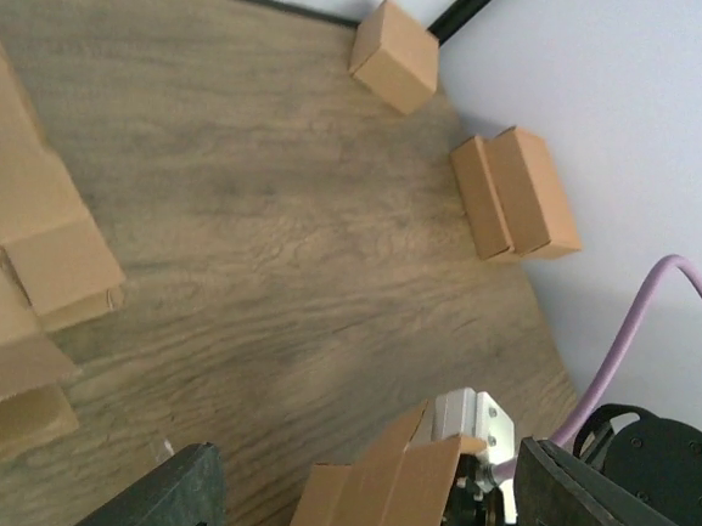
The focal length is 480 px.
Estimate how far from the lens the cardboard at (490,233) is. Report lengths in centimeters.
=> Its depth is about 69.0 centimeters.
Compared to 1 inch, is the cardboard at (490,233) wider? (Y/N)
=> Y
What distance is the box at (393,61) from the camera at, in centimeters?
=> I'd estimate 62.1 centimeters.
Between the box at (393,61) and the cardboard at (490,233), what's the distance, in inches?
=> Close to 10.6 inches.
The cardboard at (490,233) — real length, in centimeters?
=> It's 18.6 centimeters long.
